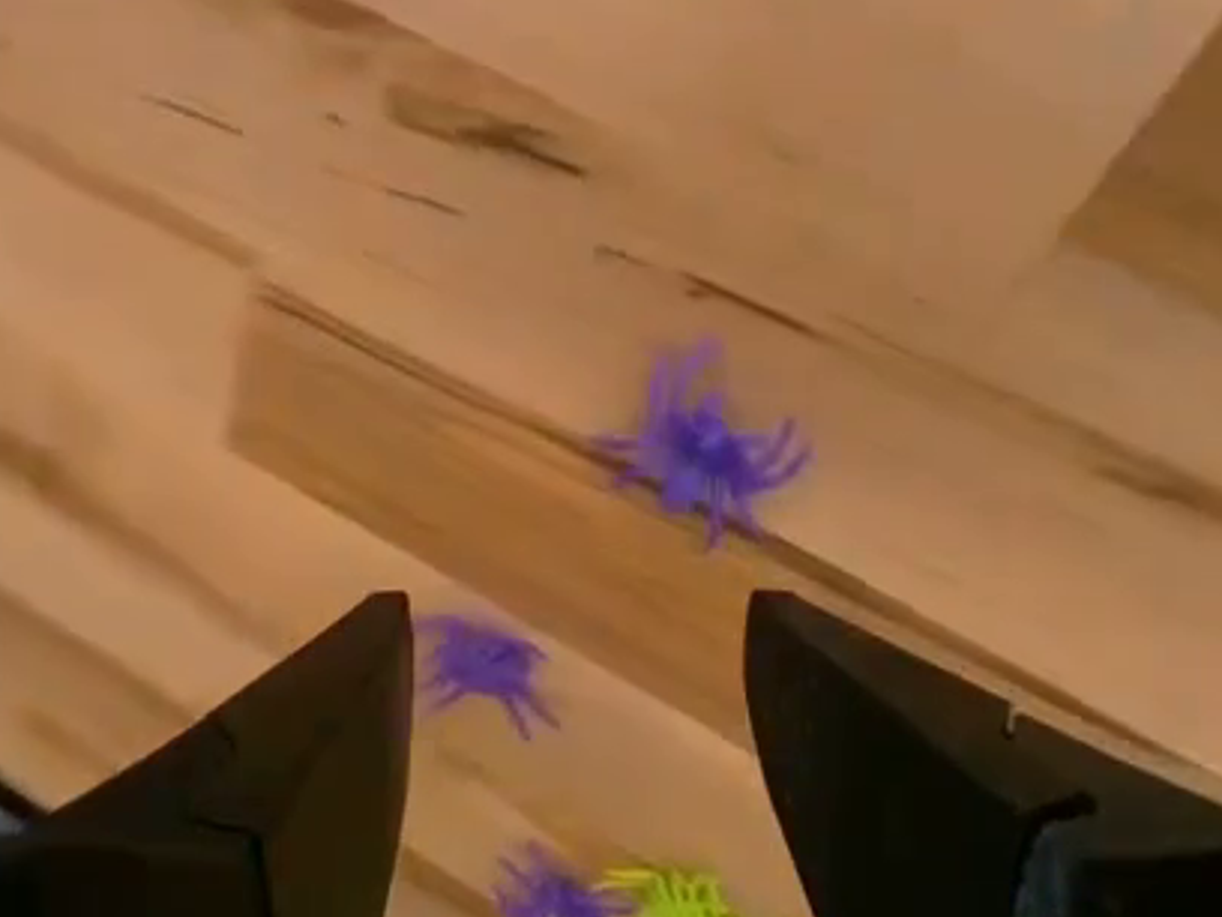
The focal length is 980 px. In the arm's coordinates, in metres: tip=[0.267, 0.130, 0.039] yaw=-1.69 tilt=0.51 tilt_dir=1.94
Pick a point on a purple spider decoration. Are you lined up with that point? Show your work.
Purple spider decoration: pixel (711, 465)
Spot straight below the gripper: (716, 428)
Offset right in the picture ~ 0.000 m
Offset up in the picture ~ -0.006 m
Picture right, in the arm's axes = (cos(yaw), sin(yaw)) = (cos(-1.69), sin(-1.69)) = (-0.119, -0.993)
Picture up, in the arm's axes = (-sin(yaw), cos(yaw)) = (0.993, -0.119)
Move = offset right * picture right + offset up * picture up = 0.000 * (-0.119, -0.993) + (-0.006) * (0.993, -0.119) = (-0.006, 0.001) m
Target = tip + move = (0.267, 0.130) + (-0.006, 0.001) = (0.261, 0.131) m
Length of the move = sqrt((-0.006)**2 + 0.001**2) = 0.006 m
Lined up (within 0.02 m)? 0.006 < 0.02, so yes
